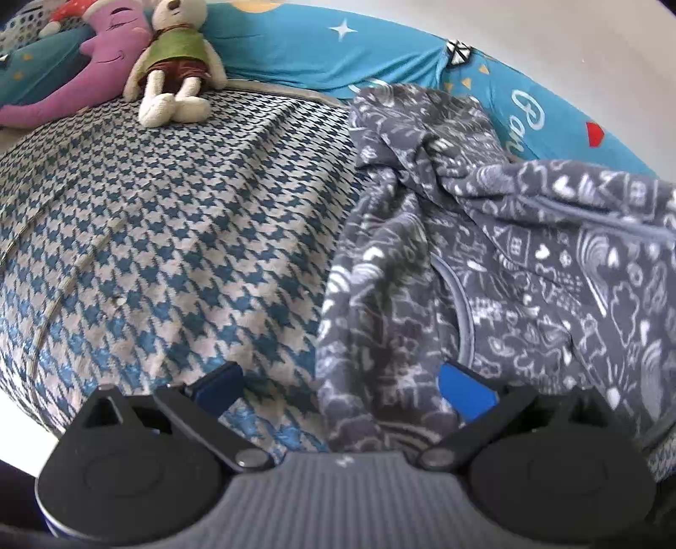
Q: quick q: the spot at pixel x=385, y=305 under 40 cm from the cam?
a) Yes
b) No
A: a)
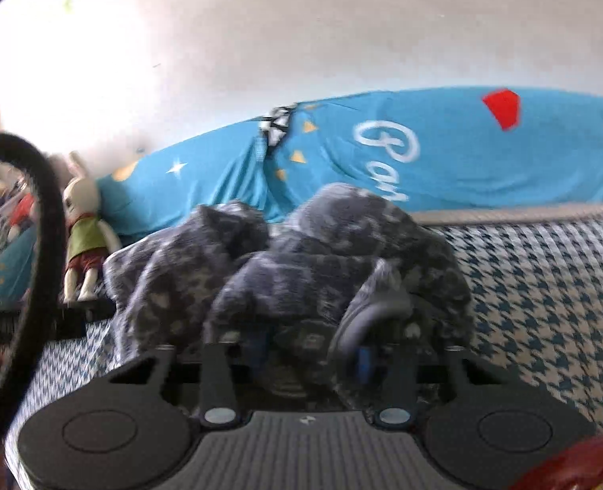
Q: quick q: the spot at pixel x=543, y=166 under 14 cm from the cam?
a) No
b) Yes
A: a)
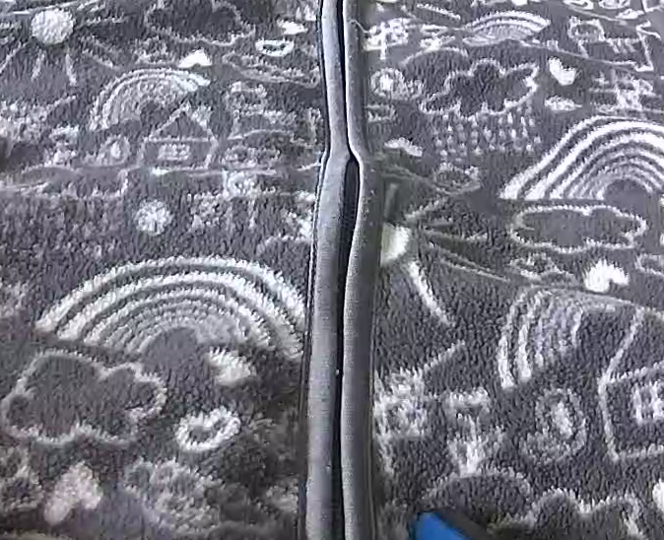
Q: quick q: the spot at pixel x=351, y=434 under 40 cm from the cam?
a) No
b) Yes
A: b)
